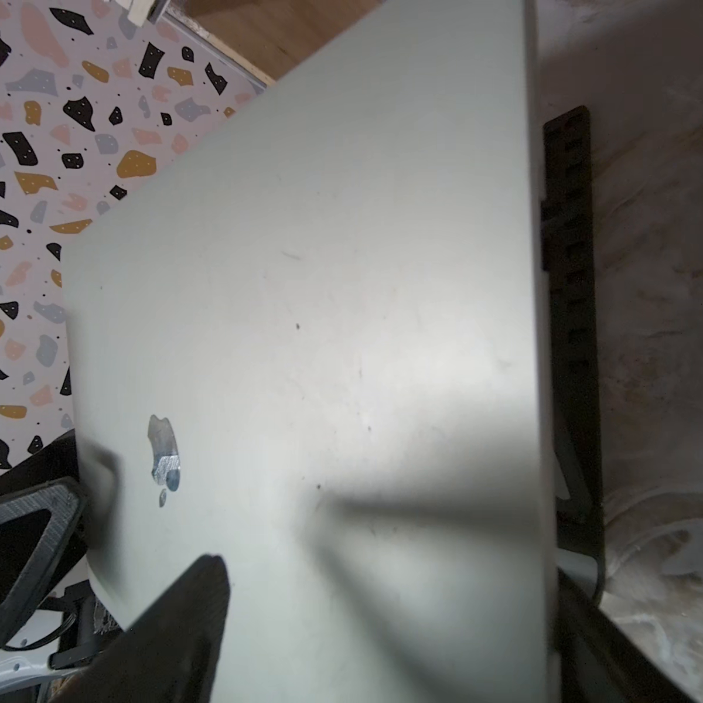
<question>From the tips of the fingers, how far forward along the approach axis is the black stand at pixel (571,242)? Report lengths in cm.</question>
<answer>17.5</answer>
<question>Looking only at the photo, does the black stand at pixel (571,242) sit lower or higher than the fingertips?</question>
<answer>higher</answer>
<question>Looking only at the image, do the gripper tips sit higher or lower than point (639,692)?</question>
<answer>higher</answer>
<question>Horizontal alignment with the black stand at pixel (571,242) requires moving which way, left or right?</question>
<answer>right</answer>
